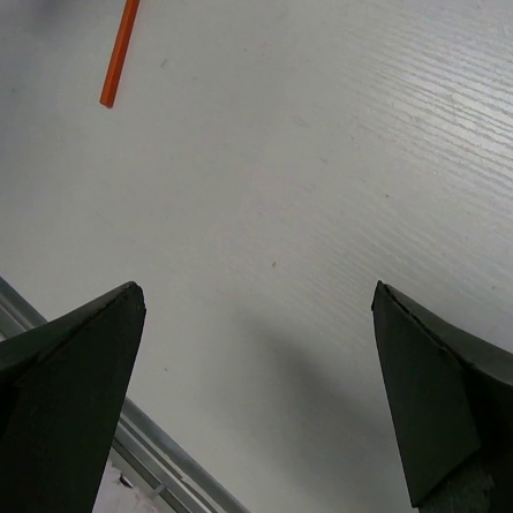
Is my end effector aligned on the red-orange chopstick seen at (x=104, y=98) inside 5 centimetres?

No

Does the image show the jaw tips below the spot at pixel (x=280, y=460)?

No.

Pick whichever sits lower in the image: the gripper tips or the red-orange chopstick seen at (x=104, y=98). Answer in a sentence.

In the image, the gripper tips appear lower than the red-orange chopstick seen at (x=104, y=98).

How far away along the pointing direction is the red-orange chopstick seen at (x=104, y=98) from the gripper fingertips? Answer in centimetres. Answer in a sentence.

The forward distance from the fingertips along the tool axis to the red-orange chopstick seen at (x=104, y=98) is 17.7 centimetres.

